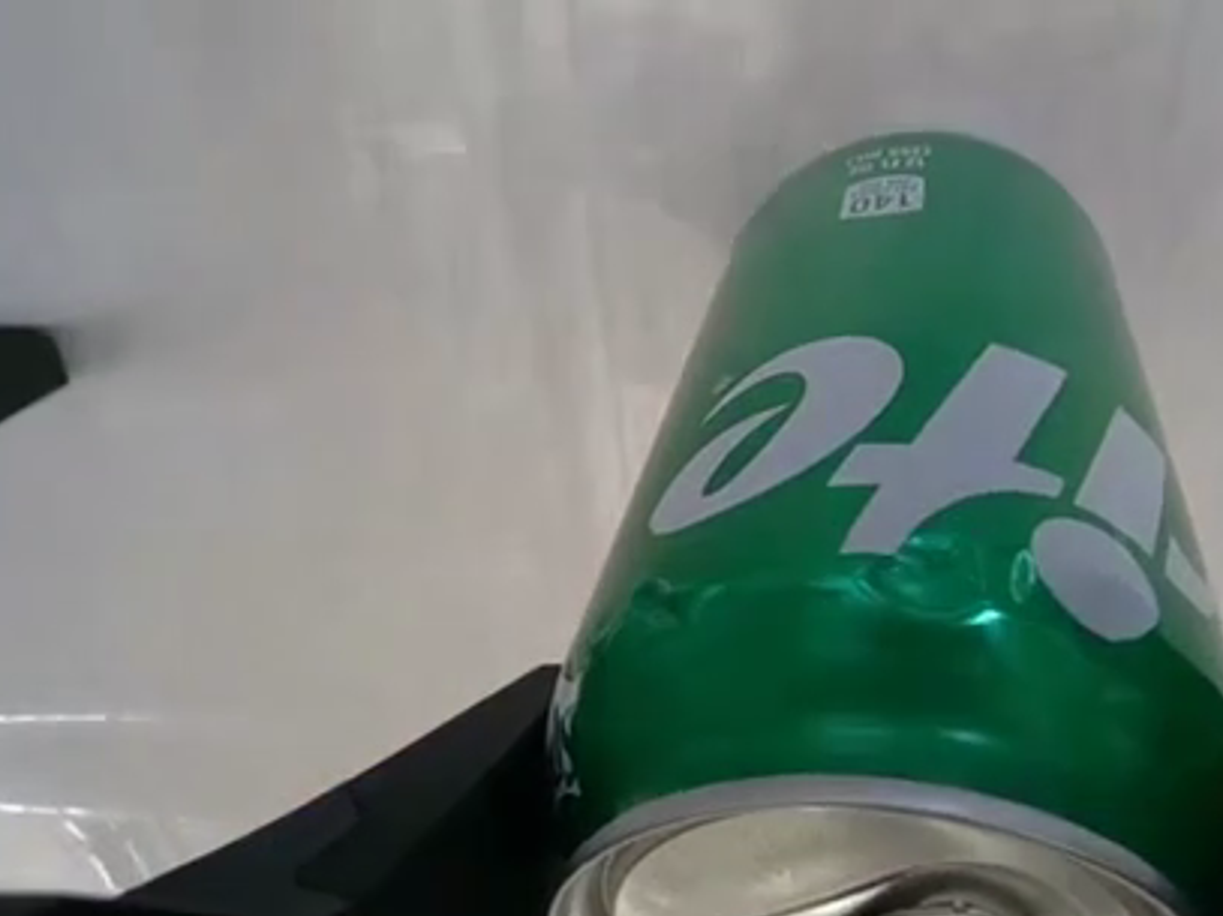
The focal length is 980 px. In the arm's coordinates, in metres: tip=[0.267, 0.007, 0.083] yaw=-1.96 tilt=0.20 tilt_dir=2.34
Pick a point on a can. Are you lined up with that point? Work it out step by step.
Can: at (899, 731)
Where the gripper would land: (829, 720)
Offset right in the picture ≈ 0.004 m
Offset up in the picture ≈ 0.028 m
Picture right, in the arm's axes = (cos(yaw), sin(yaw)) = (cos(-1.96), sin(-1.96)) = (-0.379, -0.925)
Picture up, in the arm's axes = (-sin(yaw), cos(yaw)) = (0.925, -0.379)
Move = offset right × picture right + offset up × picture up = 0.004 × (-0.379, -0.925) + 0.028 × (0.925, -0.379) = (0.024, -0.014) m
Goal = tip + move = (0.267, 0.007) + (0.024, -0.014) = (0.291, -0.007) m
Distance to move = √(0.024² + (-0.014)²) = 0.028 m
Lined up (within 0.02 m)? 0.028 ≥ 0.02, so no
